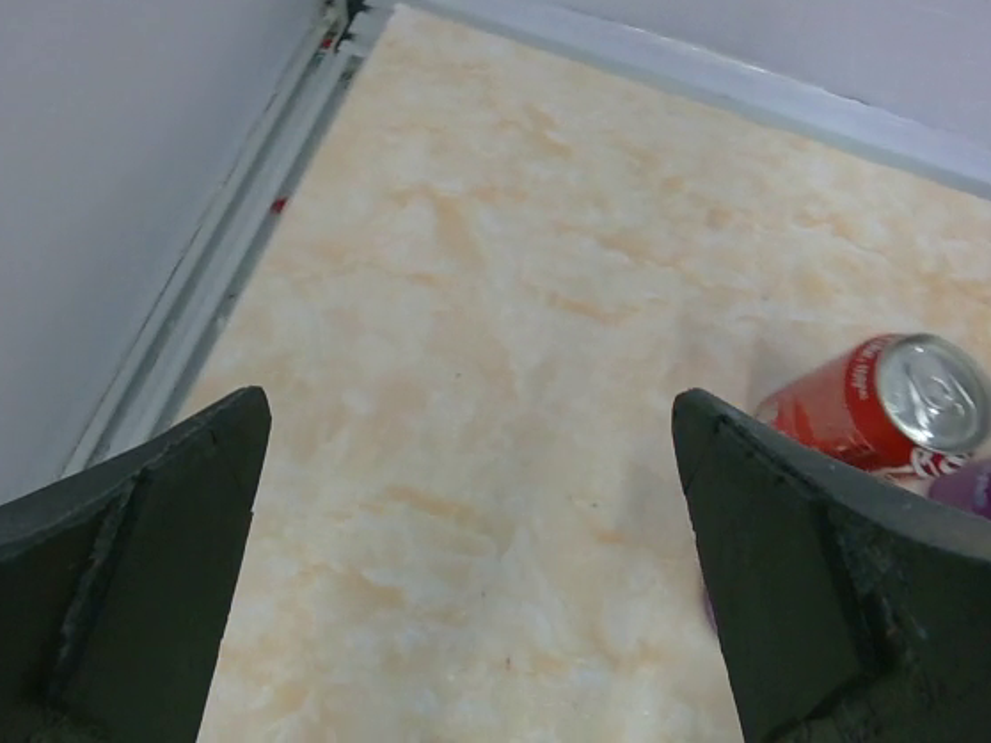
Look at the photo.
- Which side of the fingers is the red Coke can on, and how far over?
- Roughly 0.183 meters to the right.
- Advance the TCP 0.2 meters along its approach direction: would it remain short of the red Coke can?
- no
